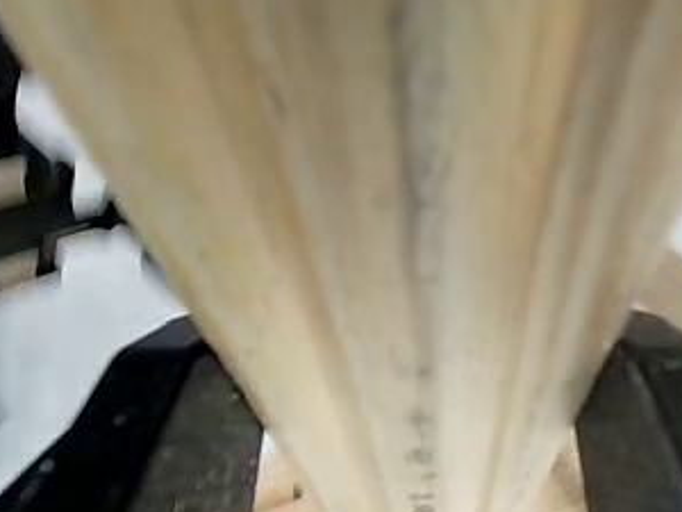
Input: Given 17cm, is pixel <521, 390> nearer the camera than that?
Output: yes
Input: Given 3.4cm, is pixel <310, 42> nearer the camera than that?
Output: no
Input: Given 10cm, is pixel <439, 456> nearer the camera than that?
Output: yes
Input: Given 3cm, is pixel <537, 317> nearer the camera than that?
Output: no
Input: Given 3cm, is pixel <373, 310> nearer the camera than that?
Output: no
Input: Given 3.5cm, is pixel <119, 1> nearer the camera than that?
Output: no
Input: What's the depth to pixel <396, 426> in cm?
Output: about 7.8cm
Input: distance pixel <396, 426> and pixel <373, 310>
Give it in cm.
Output: about 2.2cm
